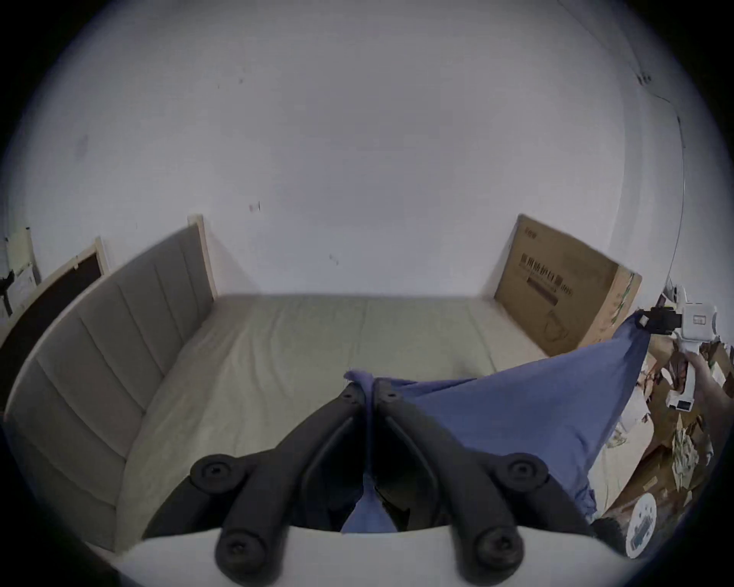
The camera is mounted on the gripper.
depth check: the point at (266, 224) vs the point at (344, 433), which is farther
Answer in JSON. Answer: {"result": "point at (266, 224)"}
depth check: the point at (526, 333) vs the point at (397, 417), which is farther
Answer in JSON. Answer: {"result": "point at (526, 333)"}
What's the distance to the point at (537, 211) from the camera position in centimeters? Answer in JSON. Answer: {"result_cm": 91.5}
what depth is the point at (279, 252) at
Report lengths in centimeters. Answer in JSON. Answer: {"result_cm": 86.6}
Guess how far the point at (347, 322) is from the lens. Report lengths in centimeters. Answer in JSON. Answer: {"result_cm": 82.3}
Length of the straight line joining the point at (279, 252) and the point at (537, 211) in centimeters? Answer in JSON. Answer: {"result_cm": 135.8}
